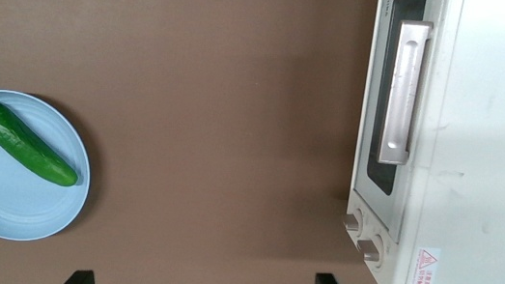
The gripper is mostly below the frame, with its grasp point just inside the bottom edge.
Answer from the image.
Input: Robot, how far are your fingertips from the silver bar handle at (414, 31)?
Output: Approx. 11.4 inches.
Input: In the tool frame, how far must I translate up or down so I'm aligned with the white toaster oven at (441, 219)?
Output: Down 1.7 inches.
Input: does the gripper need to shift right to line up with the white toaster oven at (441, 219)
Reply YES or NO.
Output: YES.
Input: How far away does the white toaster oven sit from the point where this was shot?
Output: Approx. 13.8 inches.
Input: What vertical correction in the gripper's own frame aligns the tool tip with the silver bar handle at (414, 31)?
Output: Up 5.2 inches.
